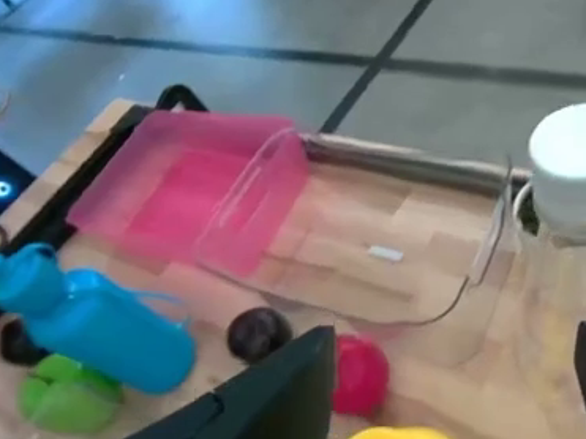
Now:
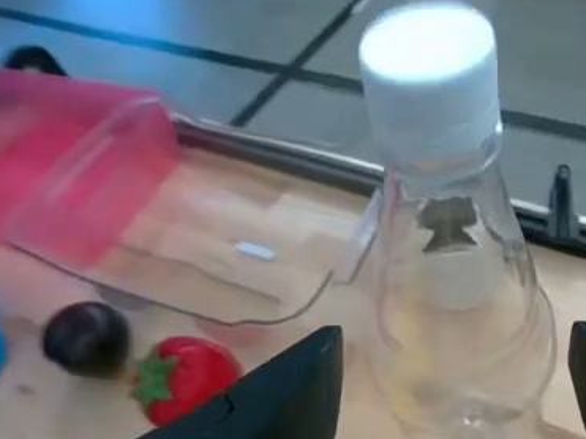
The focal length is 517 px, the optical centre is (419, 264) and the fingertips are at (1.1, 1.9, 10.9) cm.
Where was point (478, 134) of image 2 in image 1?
out of view
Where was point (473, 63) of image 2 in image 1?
out of view
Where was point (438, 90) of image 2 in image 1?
out of view
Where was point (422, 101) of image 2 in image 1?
[580, 188]
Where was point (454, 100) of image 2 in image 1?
out of view
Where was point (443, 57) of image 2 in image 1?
out of view
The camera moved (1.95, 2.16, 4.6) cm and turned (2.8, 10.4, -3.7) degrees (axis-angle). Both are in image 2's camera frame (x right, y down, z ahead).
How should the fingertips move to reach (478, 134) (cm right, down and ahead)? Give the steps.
Same point in image 1: out of view, so can't triangulate
Depth by eye ≈ 11.6 cm
Right of the camera = (x − centre x) × depth ÷ focal length = (478 − 419) × 11.6 ÷ 517 = 1.3 cm
Down from the camera = (y − centre y) × depth ÷ focal length = (134 − 264) × 11.6 ÷ 517 = -2.9 cm
From the fingertips = (right, down, depth) − fingertips = (1.3, -2.9, 11.6) − (1.1, 1.9, 10.9) = (0.2, -4.8, 0.7) cm
Between the fingers? no
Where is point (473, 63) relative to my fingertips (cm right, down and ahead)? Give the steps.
Same point in image 1: out of view, so can't triangulate
Depth by eye ≈ 10.3 cm
Right of the camera = (x − centre x) × depth ÷ focal length = (473 − 419) × 10.3 ÷ 517 = 1.1 cm
Down from the camera = (y − centre y) × depth ÷ focal length = (63 − 264) × 10.3 ÷ 517 = -4.0 cm
From the fingertips = (right, down, depth) − fingertips = (1.1, -4.0, 10.3) − (1.1, 1.9, 10.9) = (0.0, -5.9, -0.6) cm
Between the fingers? no
